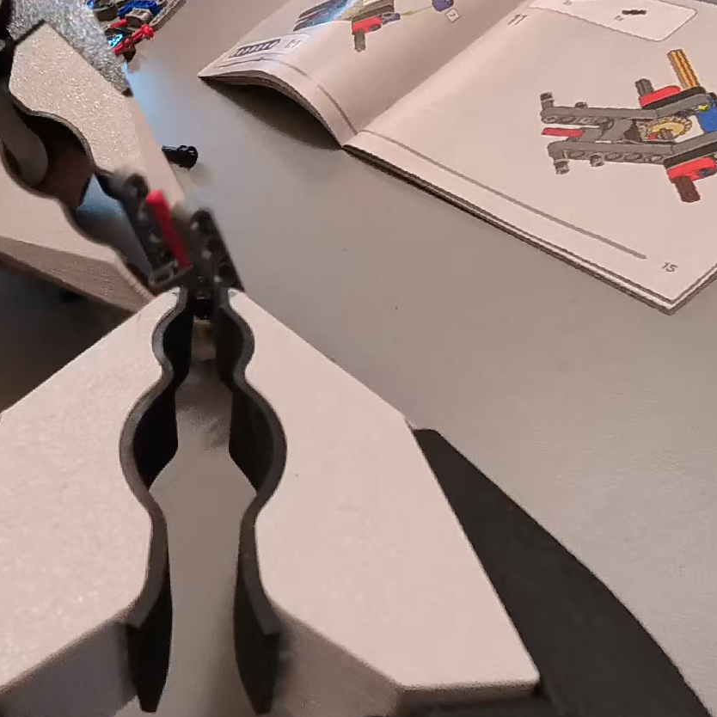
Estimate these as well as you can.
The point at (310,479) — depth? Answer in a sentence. The depth is 3.4 in.
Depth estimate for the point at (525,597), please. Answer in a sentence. The depth is 3.1 in.
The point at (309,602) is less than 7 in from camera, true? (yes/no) yes
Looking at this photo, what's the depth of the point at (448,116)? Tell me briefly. 10.3 in from the camera.
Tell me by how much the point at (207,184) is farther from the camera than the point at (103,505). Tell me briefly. Approximately 8.3 in.
